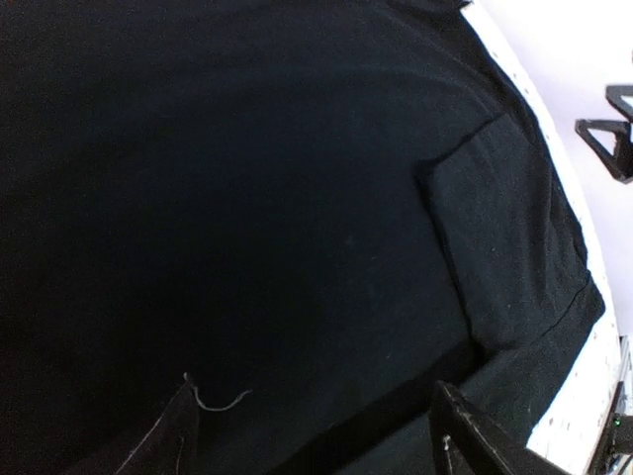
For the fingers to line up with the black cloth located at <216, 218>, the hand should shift 3.9cm to the left.
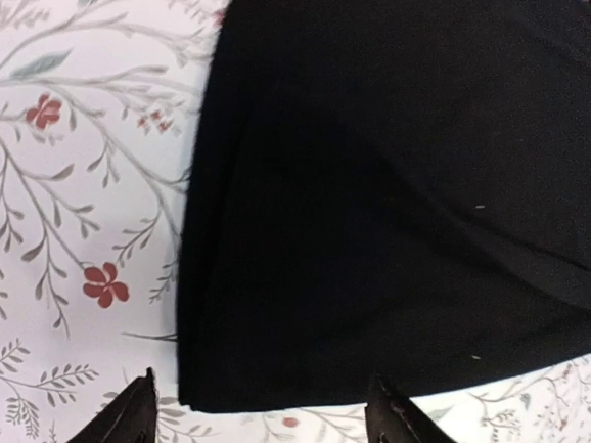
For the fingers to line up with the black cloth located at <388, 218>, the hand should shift 5.8cm to the right.
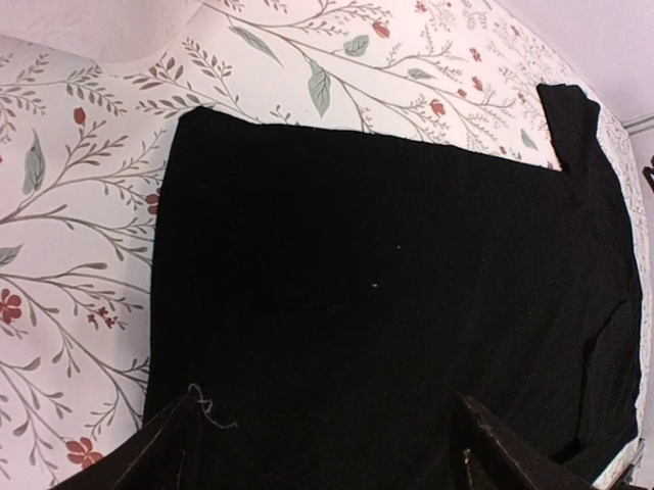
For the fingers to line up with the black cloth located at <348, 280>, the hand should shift 1.2cm to the right.
